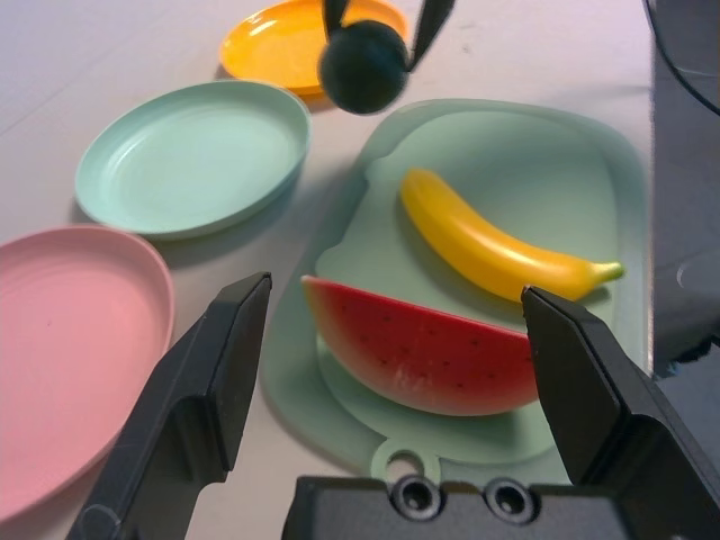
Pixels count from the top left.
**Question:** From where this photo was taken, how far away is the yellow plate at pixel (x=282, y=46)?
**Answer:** Roughly 485 mm.

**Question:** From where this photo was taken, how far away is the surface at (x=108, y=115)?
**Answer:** Roughly 440 mm.

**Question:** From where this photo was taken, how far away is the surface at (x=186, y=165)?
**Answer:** Roughly 368 mm.

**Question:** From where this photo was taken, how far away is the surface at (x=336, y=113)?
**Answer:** Roughly 398 mm.

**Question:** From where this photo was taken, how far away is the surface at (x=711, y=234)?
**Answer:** Roughly 1116 mm.

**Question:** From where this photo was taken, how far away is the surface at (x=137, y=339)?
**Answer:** Roughly 263 mm.

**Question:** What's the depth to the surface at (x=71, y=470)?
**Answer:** Roughly 218 mm from the viewpoint.

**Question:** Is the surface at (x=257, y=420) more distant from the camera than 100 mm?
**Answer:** Yes

